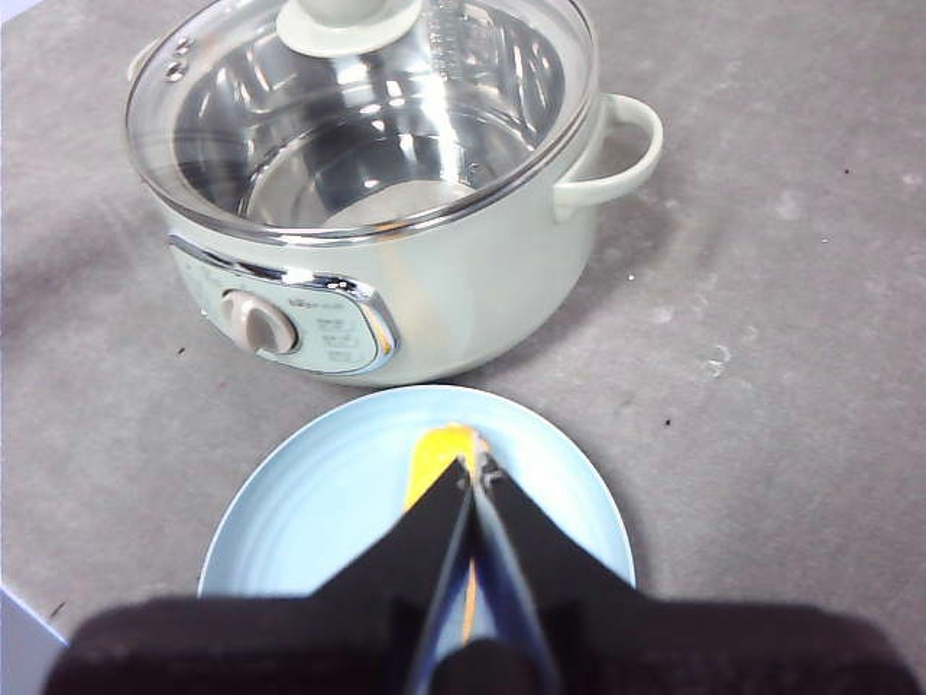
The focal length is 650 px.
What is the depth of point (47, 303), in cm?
44.6
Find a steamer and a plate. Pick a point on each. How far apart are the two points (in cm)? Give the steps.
Steamer: pixel (434, 277), depth: about 29.5 cm
Plate: pixel (317, 508), depth: about 34.1 cm
Offset in the image plane: about 13.3 cm
Depth offset = 34.1 - 29.5 = 4.6 cm
Straight-line distance = sqrt(offset in the image plane^2 + depth offset^2) = sqrt(13.3^2 + 4.6^2) = 14.1 cm
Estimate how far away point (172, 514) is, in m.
0.35
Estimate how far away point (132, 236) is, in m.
0.48
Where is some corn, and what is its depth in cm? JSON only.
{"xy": [431, 452], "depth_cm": 33.7}
